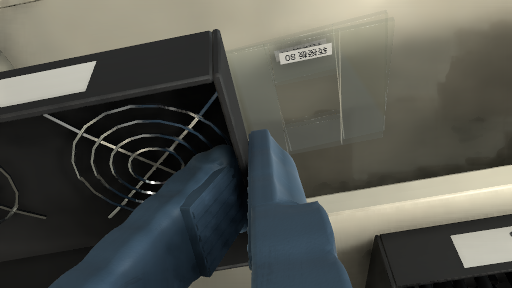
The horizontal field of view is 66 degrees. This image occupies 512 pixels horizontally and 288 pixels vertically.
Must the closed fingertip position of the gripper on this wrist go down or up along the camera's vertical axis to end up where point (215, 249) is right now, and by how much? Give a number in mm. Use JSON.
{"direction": "down", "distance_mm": 29}

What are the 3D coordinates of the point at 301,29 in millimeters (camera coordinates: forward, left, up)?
(448, -51, 129)

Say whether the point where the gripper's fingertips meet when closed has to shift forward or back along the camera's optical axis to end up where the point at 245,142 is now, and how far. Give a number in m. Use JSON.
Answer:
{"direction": "back", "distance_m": 0.025}

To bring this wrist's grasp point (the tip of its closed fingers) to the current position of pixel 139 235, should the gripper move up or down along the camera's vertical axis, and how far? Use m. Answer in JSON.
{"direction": "down", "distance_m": 0.018}

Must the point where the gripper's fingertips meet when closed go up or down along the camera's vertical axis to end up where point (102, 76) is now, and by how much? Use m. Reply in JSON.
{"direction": "up", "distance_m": 0.033}

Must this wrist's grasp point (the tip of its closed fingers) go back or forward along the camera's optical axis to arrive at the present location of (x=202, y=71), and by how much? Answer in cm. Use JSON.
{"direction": "back", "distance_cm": 6.7}

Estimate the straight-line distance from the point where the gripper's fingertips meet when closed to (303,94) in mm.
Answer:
345

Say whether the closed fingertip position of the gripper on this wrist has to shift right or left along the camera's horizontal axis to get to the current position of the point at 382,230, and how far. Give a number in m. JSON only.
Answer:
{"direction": "right", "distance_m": 0.082}

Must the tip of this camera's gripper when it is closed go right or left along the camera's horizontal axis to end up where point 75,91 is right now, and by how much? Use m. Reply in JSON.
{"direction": "left", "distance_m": 0.058}

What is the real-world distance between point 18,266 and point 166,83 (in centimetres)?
17.5

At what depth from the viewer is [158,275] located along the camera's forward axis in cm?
12.7

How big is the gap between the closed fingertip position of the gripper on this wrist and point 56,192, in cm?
9.8

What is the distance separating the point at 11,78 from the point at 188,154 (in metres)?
0.076

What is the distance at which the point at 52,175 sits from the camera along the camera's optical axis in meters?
0.187

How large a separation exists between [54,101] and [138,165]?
6.4cm

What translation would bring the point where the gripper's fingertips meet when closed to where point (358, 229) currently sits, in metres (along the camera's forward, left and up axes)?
(0.056, -0.065, -0.043)

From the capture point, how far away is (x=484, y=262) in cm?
23.6

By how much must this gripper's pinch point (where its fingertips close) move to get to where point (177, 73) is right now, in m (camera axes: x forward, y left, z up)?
(-0.065, 0.024, 0.033)

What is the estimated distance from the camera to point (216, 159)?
0.531 ft

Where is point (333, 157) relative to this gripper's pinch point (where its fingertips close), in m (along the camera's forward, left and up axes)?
(0.442, -0.125, -0.011)
